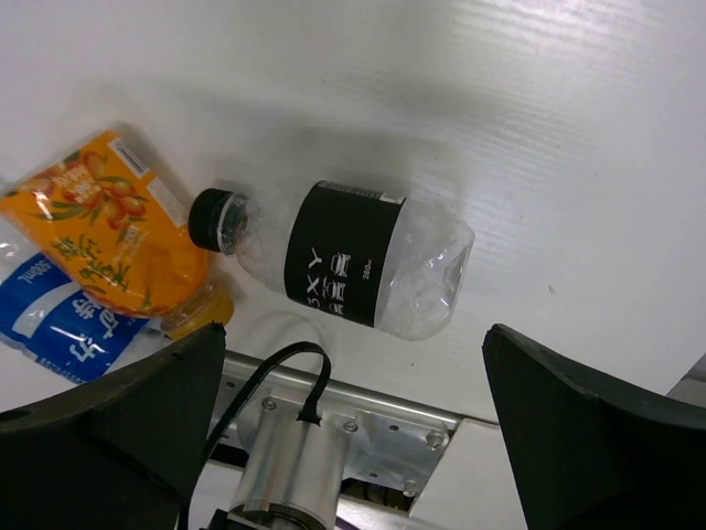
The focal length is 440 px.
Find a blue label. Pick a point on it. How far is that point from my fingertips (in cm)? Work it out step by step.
Where the fingertips would meet: pixel (352, 333), depth ≈ 14.9 cm
Blue label: pixel (82, 337), depth ≈ 23.4 cm
Forward = object depth − fingertip depth = 23.4 − 14.9 = 8.5 cm
Right of the fingertips ≈ -14.9 cm
Down from the fingertips ≈ 1.5 cm
Total distance = √(forward² + right² + down²) = √(8.5² + (-14.9)² + 1.5²) = 17.2 cm
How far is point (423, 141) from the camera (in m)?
0.210
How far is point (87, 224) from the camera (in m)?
0.196
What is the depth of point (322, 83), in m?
0.201
